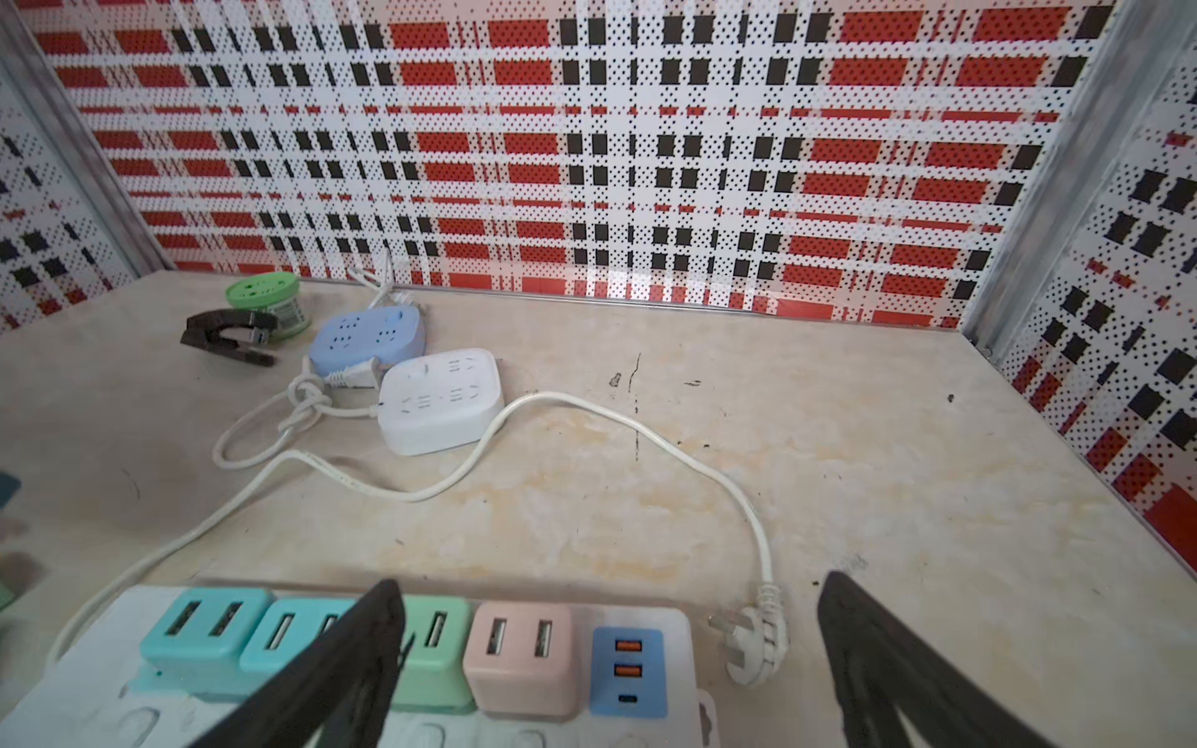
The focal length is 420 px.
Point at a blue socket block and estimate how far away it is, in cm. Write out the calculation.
Position in the image: (629, 650)
Endpoints: (591, 671), (665, 674)
Apparent span = √((665 − 591)² + (674 − 671)²) = 74 px
True span ≈ 3.4 cm
Distance from the camera = focal length × true span / apparent span = 420 × 3.4 / 74 = 19.3 cm
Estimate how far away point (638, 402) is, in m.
0.389
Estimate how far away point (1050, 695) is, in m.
0.208
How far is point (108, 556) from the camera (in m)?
0.273
